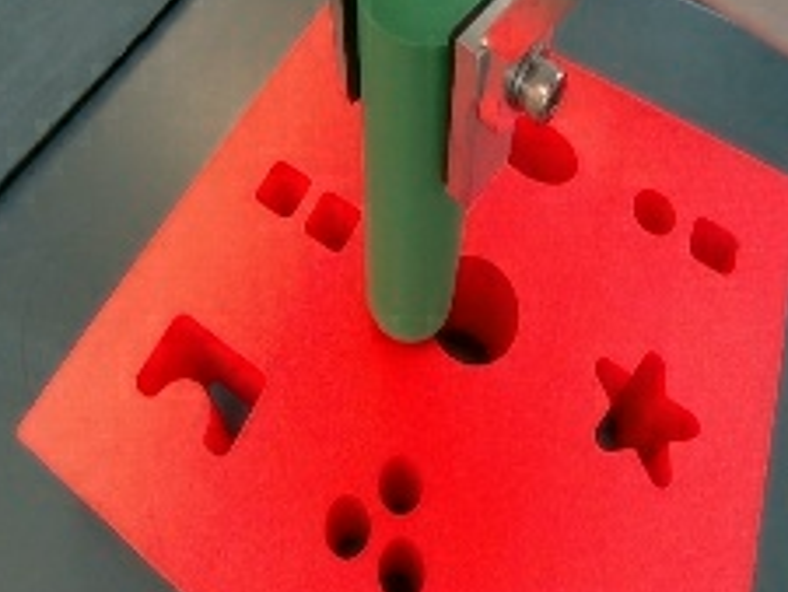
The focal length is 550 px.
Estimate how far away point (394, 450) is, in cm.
18.4
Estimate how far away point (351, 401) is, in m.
0.191
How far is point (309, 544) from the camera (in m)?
0.171
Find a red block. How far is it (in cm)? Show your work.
Pixel: (583, 446)
Endpoints: (96, 320), (773, 410)
Apparent size = sqrt((773 - 96)^2 + (410 - 320)^2) = 683 px
Physical size ≈ 24.6 cm
Depth = focal length * physical size / apparent size = 550 * 24.6 / 683 = 19.8 cm
